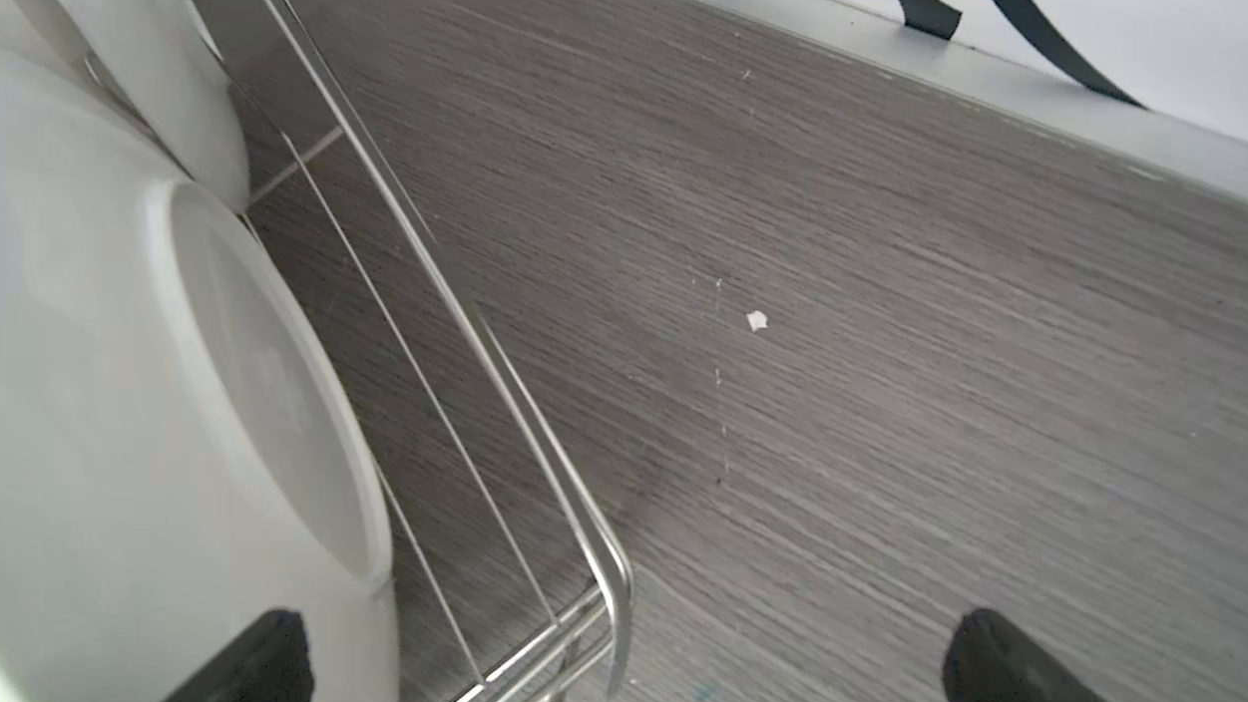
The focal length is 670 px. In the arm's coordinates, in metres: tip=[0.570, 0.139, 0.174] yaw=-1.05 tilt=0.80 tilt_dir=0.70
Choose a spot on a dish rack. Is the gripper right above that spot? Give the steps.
Dish rack: pixel (520, 683)
Where the gripper would land: (709, 551)
Gap right in the picture ≈ -0.069 m
Gap up in the picture ≈ -0.041 m
Picture right, in the arm's axes = (cos(yaw), sin(yaw)) = (cos(-1.05), sin(-1.05)) = (0.498, -0.867)
Picture up, in the arm's axes = (-sin(yaw), cos(yaw)) = (0.867, 0.498)
Move = gap right × picture right + gap up × picture up = -0.069 × (0.498, -0.867) + (-0.041) × (0.867, 0.498) = (-0.070, 0.039) m
Goal = tip + move = (0.570, 0.139) + (-0.070, 0.039) = (0.500, 0.178) m
Distance to move = √((-0.070)² + 0.039²) = 0.080 m
Lined up (within 0.02 m)? 0.080 ≥ 0.02, so no
